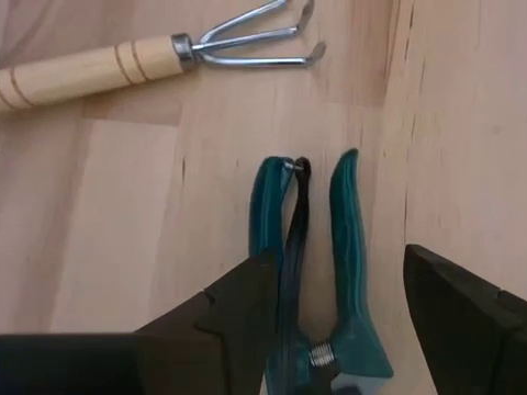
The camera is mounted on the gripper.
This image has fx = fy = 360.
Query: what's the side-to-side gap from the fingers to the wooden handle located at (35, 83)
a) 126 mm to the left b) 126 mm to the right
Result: a) 126 mm to the left
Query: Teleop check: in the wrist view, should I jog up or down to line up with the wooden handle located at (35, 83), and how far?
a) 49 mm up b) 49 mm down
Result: a) 49 mm up
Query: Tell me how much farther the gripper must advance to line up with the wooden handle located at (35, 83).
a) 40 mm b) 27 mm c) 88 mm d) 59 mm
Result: d) 59 mm
